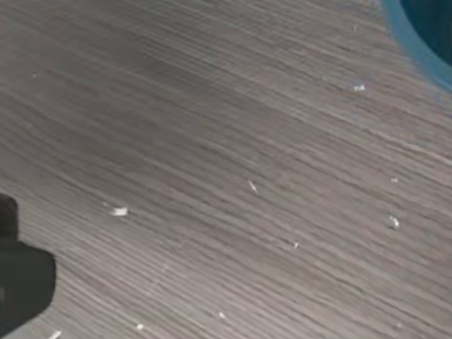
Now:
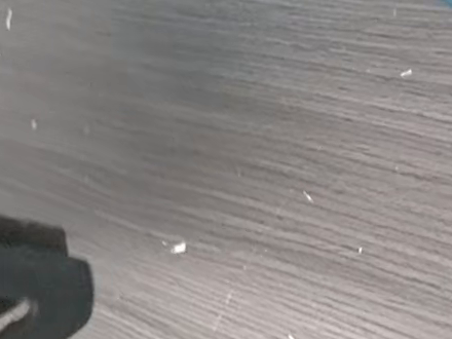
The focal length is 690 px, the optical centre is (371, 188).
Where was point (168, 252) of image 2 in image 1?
[109, 213]
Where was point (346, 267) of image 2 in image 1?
[280, 258]
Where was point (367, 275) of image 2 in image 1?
[299, 269]
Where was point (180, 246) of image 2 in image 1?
[121, 209]
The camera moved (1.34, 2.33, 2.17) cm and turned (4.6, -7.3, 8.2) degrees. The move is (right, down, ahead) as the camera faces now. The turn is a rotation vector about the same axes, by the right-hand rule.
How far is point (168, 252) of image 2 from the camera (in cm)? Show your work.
Same point in image 1: (109, 213)
Lens distortion: small, but non-square pixels can throw off triangulation
Estimated depth ≈ 28.6 cm
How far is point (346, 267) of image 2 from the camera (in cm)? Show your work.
Same point in image 1: (280, 258)
Lens distortion: small, but non-square pixels can throw off triangulation
Estimated depth ≈ 24.8 cm
